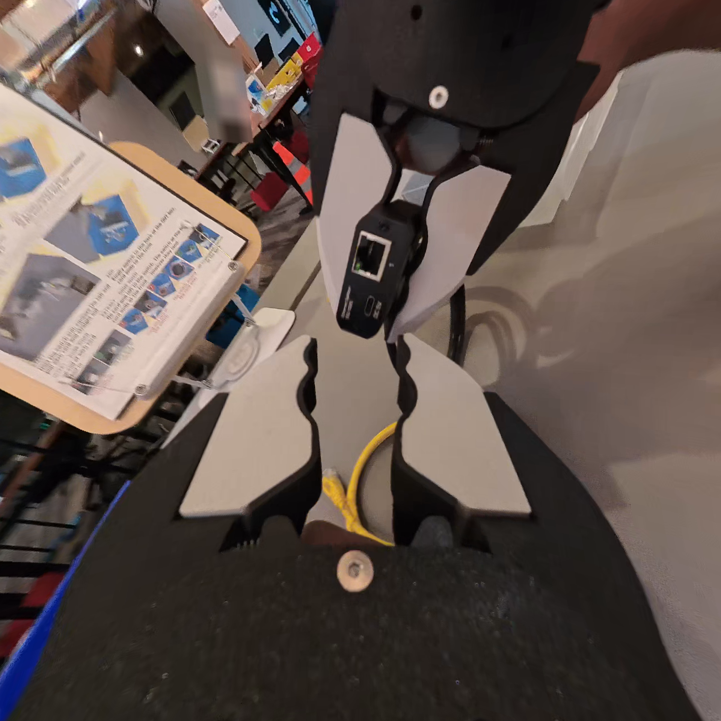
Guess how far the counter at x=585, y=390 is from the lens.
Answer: 19.8 centimeters
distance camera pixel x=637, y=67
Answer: 31.9 centimeters
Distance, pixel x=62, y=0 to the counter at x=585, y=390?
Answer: 633.4 centimeters
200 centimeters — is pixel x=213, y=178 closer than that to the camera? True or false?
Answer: False
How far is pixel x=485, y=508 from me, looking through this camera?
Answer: 6.2 centimeters
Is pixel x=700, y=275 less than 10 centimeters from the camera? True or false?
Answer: False
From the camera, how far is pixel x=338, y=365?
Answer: 37.4 centimeters
